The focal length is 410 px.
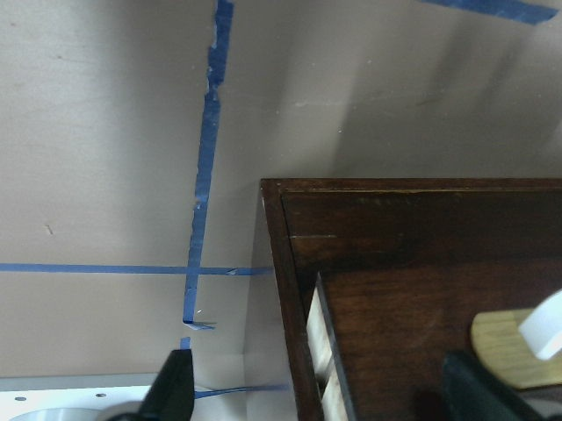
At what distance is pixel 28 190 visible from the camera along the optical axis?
10.43 inches

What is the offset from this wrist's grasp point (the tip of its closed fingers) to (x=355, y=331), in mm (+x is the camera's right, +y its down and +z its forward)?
(19, -5, 20)

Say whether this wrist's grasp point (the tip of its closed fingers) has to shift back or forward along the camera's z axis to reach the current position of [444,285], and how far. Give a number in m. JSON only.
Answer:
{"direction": "forward", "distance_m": 0.045}

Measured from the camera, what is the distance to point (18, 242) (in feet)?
0.969

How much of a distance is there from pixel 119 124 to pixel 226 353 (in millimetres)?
300

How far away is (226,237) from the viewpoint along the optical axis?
322 millimetres

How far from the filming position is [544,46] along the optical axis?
0.799 feet

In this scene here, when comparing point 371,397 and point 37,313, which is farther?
point 37,313

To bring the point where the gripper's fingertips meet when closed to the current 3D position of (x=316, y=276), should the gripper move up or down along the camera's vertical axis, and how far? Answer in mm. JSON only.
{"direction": "up", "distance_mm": 23}

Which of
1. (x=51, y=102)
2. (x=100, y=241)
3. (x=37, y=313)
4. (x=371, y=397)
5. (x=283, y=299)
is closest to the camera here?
(x=371, y=397)

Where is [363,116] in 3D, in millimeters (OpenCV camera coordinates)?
(52, -62, 261)

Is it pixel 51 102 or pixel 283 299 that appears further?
pixel 51 102

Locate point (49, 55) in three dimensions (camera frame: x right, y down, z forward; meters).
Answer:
(-0.120, -0.081, 0.208)

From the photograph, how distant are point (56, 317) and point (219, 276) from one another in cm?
15.3

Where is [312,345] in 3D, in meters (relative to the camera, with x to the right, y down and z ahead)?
(0.013, 0.061, 0.187)

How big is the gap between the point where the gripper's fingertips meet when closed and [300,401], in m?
0.026

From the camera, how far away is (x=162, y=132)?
0.818ft

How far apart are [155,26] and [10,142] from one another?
0.375ft

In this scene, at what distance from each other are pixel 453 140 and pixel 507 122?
0.125 ft

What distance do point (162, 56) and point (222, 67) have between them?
0.105 ft

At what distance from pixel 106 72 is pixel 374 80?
0.498ft

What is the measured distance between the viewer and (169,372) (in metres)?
0.127

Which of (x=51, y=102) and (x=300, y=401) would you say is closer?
(x=300, y=401)

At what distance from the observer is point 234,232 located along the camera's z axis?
32.0cm

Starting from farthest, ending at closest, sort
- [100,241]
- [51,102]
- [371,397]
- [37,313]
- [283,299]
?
1. [37,313]
2. [100,241]
3. [51,102]
4. [283,299]
5. [371,397]

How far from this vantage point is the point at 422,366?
0.172 meters

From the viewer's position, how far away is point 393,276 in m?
0.206
